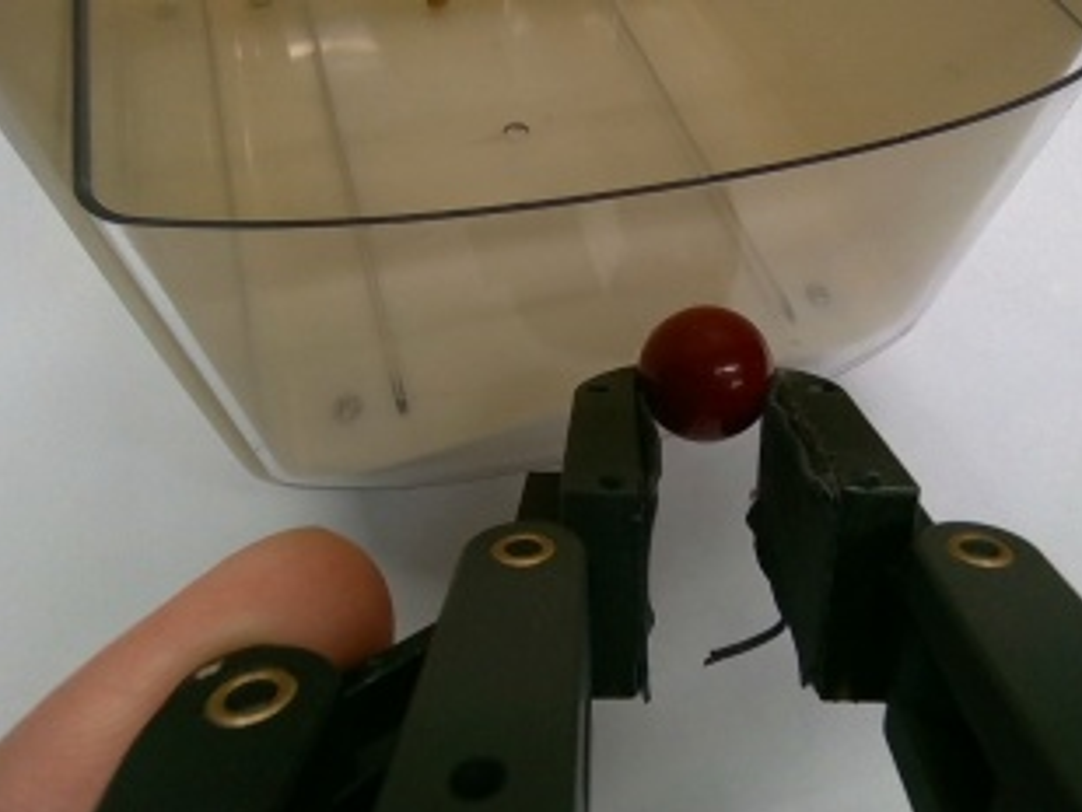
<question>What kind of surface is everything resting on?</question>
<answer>It's a plain, white or light grey surface.</answer>
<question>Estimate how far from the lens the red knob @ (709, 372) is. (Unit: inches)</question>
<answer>3.8 inches</answer>
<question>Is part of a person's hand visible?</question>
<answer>Yes, a fingertip is.</answer>
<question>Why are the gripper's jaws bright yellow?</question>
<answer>They aren't yellow; the gripper's jaws are dark, close to black.</answer>
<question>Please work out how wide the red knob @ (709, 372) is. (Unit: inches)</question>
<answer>0.7 inches</answer>
